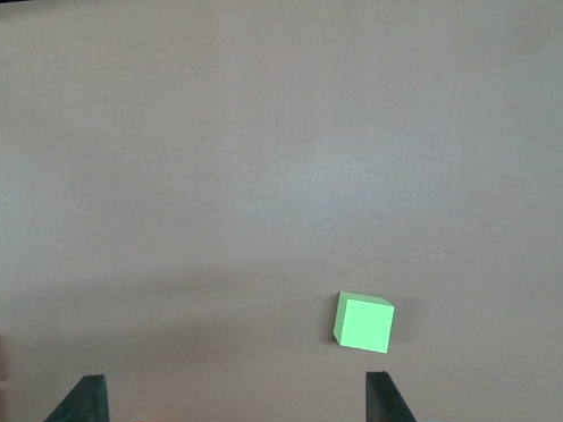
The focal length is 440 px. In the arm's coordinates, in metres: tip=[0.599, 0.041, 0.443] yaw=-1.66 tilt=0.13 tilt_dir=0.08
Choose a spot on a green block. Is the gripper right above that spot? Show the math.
Green block: at (363, 320)
Spot straight below the gripper: (264, 267)
Gap right in the image ≈ 0.126 m
Gap up in the image ≈ -0.062 m
Image right, in the arm's axes = (cos(yaw), sin(yaw)) = (cos(-1.66), sin(-1.66)) = (-0.089, -0.996)
Image up, in the arm's axes = (-sin(yaw), cos(yaw)) = (0.996, -0.089)
Move = gap right · image right + gap up · image up = 0.126 · (-0.089, -0.996) + (-0.062) · (0.996, -0.089) = (-0.073, -0.120) m
Goal = tip + move = (0.599, 0.041) + (-0.073, -0.120) = (0.526, -0.079) m
Distance to move = √((-0.073)² + (-0.120)²) = 0.140 m
Lined up (within 0.02 m)? 0.140 ≥ 0.02, so no
